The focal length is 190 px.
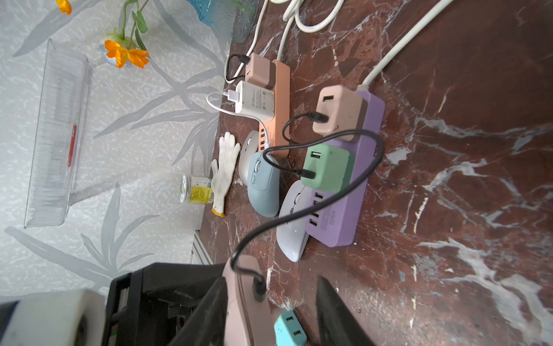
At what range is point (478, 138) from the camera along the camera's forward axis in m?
0.151

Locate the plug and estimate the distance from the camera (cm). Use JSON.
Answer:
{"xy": [260, 289], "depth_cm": 11.4}

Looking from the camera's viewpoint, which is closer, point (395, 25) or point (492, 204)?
point (492, 204)

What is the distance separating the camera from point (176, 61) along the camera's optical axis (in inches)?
22.91

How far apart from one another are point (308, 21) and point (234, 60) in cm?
30.8

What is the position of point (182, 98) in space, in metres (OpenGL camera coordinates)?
(-0.272, 0.220, -0.608)

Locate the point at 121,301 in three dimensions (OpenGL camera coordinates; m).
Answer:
(-0.110, -0.088, -0.144)

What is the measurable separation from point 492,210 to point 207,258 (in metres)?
0.602

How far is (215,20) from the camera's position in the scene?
0.469 metres

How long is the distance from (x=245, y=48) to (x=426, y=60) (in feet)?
1.452

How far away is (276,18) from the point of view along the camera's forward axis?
0.408m

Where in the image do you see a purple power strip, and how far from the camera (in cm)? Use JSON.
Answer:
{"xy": [343, 215], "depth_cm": 20.4}

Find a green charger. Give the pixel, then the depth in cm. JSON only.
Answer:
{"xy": [326, 171], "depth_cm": 17.6}

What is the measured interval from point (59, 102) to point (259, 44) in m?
0.488

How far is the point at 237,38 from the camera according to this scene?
529 mm

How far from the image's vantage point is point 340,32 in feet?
0.881

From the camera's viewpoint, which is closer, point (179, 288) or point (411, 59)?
point (179, 288)

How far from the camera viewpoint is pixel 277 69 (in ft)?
1.099

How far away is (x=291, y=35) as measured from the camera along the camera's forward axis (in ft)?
1.181

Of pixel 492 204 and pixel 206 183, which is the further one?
pixel 206 183
